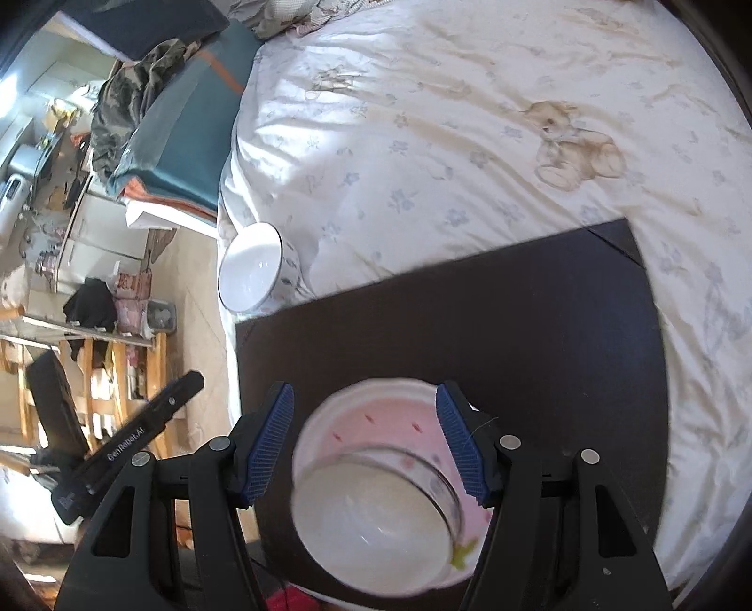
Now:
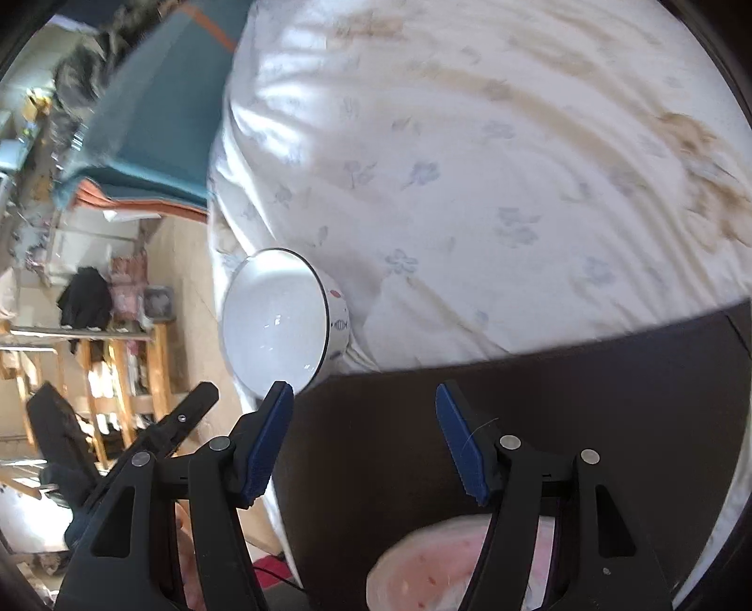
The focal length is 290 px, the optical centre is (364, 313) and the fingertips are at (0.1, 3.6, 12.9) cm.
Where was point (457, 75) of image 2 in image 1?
[379, 114]
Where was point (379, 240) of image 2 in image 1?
[320, 220]
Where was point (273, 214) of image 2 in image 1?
[260, 212]
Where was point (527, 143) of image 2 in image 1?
[415, 151]
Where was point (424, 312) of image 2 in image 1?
[343, 257]
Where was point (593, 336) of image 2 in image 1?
[450, 256]
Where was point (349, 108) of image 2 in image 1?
[312, 143]
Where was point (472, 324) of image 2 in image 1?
[371, 260]
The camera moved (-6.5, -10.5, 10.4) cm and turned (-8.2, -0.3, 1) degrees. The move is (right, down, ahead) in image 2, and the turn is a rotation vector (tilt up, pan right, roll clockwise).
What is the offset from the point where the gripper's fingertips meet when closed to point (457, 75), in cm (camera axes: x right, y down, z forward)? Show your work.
Same point in image 1: (379, 114)
Lens distortion: too large to triangulate
Estimated depth ≈ 18.0 cm
Right of the camera ≈ 8.2 cm
Down from the camera ≈ -20.8 cm
From the fingertips = (right, down, depth) − fingertips = (8.2, -20.8, 18.0) − (0.1, 3.6, 12.9) = (8.1, -24.4, 5.1) cm
If I closed now, would that point be between the fingertips? no
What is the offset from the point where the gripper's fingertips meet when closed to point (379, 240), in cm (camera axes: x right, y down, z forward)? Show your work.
Same point in image 1: (320, 220)
Lens distortion: too large to triangulate
Estimated depth ≈ 21.8 cm
Right of the camera = (x − centre x) × depth / focal length = (379 − 364) × 21.8 / 290 = 1.1 cm
Down from the camera = (y − centre y) × depth / focal length = (240 − 313) × 21.8 / 290 = -5.5 cm
From the fingertips = (right, down, depth) − fingertips = (1.1, -5.5, 21.8) − (0.1, 3.6, 12.9) = (1.0, -9.1, 8.9) cm
If I closed now, would that point be between the fingertips? no
